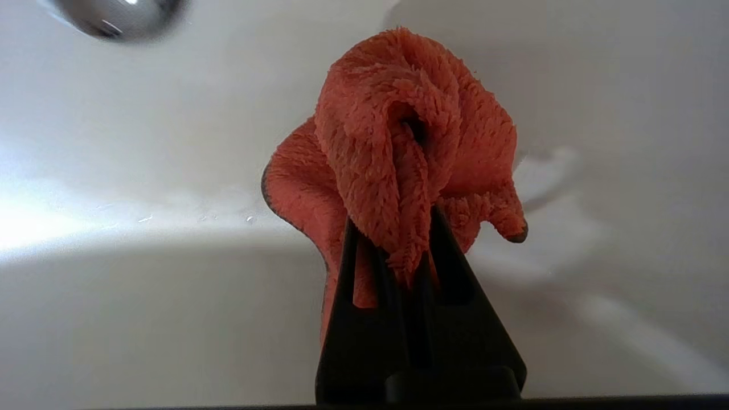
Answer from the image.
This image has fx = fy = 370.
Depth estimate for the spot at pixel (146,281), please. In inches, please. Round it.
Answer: 10 inches.
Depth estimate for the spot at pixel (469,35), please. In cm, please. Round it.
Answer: 15 centimeters.
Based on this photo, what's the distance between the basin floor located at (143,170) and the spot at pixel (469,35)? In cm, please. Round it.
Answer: 20 centimeters.
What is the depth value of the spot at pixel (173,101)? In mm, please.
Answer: 199 millimeters.
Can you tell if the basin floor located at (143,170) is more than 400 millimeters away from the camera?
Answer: No.
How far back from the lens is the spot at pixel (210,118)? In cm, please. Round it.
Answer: 20 centimeters.
